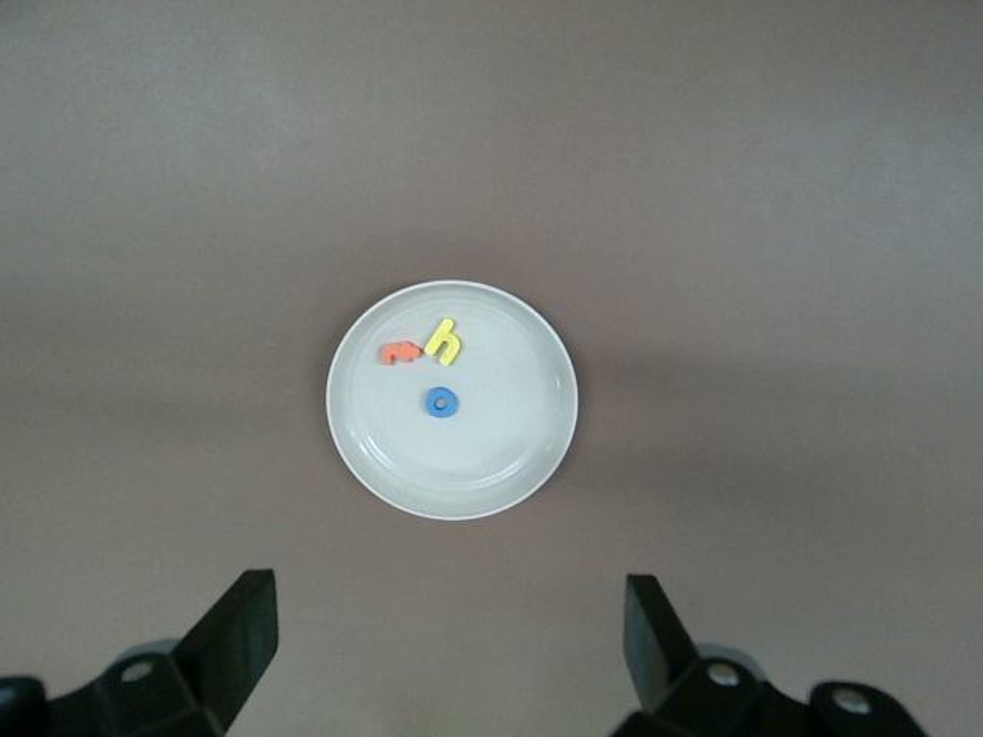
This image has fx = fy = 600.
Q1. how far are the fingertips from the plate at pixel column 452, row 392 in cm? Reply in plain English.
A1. 32.9 cm.

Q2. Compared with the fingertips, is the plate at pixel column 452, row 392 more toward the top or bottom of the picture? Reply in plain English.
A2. The plate at pixel column 452, row 392 is closer to the top edge than the fingertips.

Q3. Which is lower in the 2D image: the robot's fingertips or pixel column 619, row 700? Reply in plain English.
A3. Pixel column 619, row 700 is lower in the 2D image.

